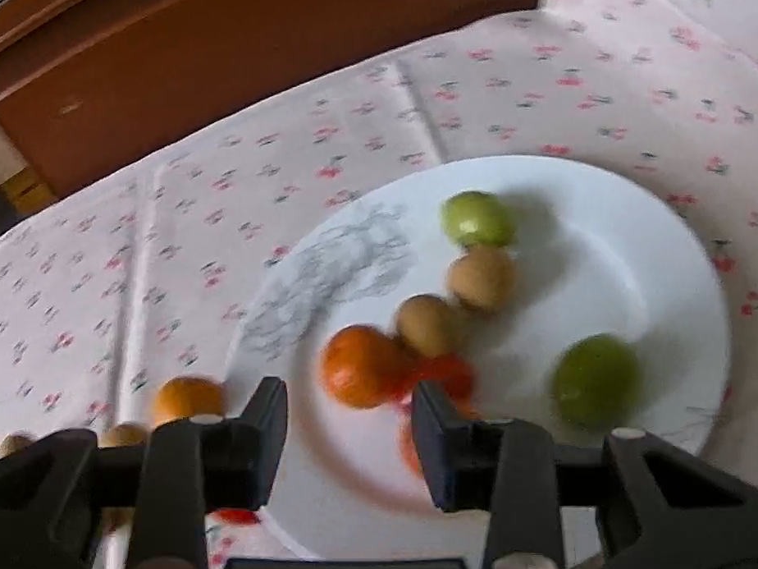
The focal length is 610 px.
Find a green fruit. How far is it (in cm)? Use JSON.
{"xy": [477, 217], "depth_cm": 25.6}
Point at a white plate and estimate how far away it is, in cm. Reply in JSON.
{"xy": [605, 258], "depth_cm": 24.1}
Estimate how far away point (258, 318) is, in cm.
28.0
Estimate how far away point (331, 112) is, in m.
0.402
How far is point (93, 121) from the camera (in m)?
0.434
